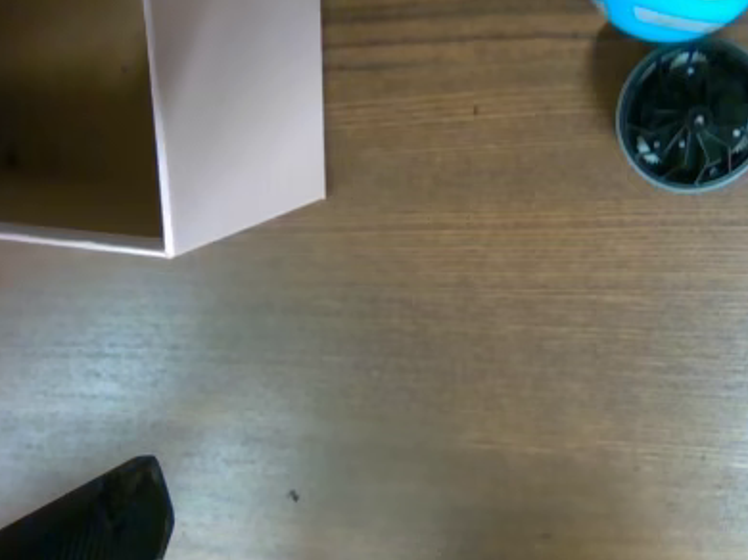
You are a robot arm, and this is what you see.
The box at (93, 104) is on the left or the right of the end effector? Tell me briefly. left
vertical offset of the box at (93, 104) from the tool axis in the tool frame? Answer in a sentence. Nudge it 1.8 centimetres up.
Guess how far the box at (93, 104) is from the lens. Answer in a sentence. Its depth is about 29.3 centimetres.
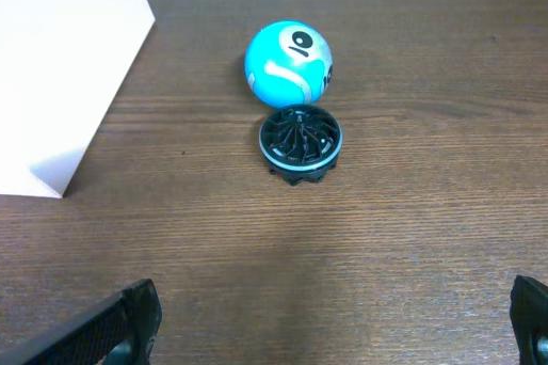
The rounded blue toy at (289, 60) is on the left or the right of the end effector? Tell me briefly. left
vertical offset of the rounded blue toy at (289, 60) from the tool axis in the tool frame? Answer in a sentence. Nudge it 4.5 centimetres up.
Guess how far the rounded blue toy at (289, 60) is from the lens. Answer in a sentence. Its depth is about 21.5 centimetres.
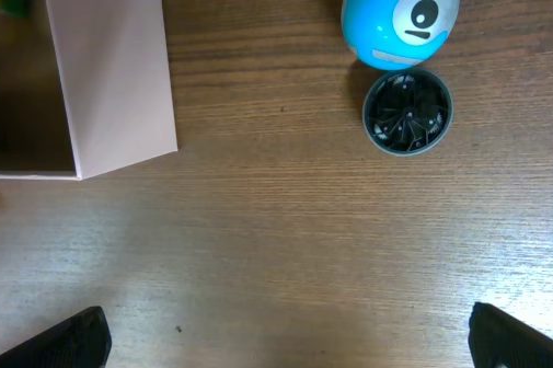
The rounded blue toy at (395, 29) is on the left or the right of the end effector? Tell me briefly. right
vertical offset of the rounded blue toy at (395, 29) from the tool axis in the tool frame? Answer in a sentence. Nudge it 7.4 centimetres up.
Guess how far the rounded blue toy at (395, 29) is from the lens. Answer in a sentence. Its depth is about 17.3 centimetres.
